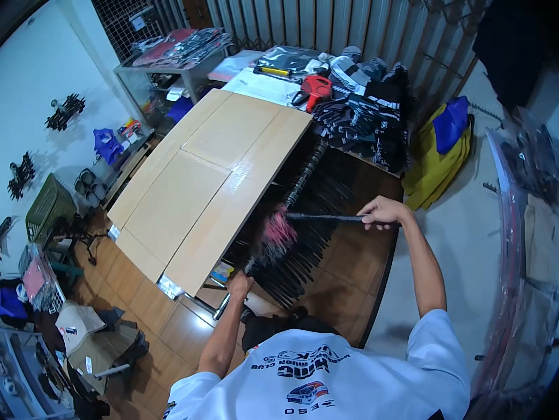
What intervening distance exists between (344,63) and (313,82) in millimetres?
176

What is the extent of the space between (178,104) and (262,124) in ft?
3.41

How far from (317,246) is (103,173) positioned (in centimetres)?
205.5

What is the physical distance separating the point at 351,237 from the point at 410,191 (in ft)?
1.96

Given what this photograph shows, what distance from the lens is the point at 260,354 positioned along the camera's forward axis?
0.40 meters

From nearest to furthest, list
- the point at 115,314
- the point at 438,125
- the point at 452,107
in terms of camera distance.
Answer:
the point at 452,107, the point at 438,125, the point at 115,314

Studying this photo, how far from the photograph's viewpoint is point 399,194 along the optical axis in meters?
2.35

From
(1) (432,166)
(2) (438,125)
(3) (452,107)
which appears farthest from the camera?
(1) (432,166)

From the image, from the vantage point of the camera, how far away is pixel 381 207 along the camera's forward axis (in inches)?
20.89

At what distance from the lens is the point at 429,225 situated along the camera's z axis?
108.9 centimetres

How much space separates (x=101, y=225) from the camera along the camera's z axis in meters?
1.71

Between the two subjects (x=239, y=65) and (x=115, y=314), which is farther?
(x=115, y=314)

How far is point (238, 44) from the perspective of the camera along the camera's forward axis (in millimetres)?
1903

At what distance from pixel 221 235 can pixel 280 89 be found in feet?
2.21

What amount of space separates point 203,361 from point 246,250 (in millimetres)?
387

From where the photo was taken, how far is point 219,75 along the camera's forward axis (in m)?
1.08

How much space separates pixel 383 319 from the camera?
4.013 ft

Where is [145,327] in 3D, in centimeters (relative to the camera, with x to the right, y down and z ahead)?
(-108.8, 96.5, 131.1)

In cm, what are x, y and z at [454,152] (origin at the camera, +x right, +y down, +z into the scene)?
(91.0, -29.9, 80.4)

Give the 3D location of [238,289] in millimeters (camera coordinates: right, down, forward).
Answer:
(-124, 242, 616)

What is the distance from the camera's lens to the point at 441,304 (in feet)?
1.06

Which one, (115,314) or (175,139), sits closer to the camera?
(175,139)

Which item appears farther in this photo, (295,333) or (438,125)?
(438,125)
